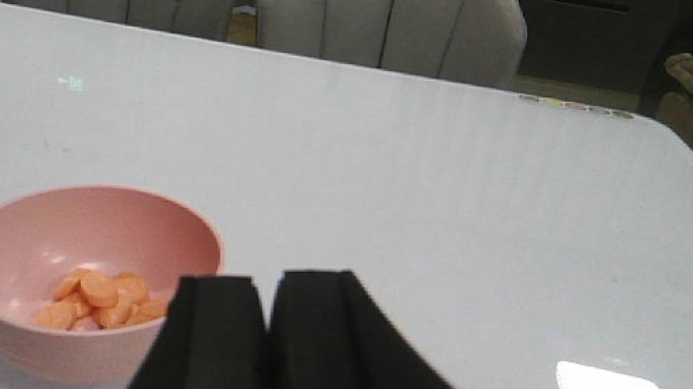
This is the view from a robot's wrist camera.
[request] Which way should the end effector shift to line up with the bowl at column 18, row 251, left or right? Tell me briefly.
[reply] Confirmed: left.
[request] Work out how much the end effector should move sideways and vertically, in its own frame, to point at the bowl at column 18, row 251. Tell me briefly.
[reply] Go 5.3 inches left and 4.9 inches down.
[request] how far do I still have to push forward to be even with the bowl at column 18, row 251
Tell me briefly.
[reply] 9.4 inches forward.
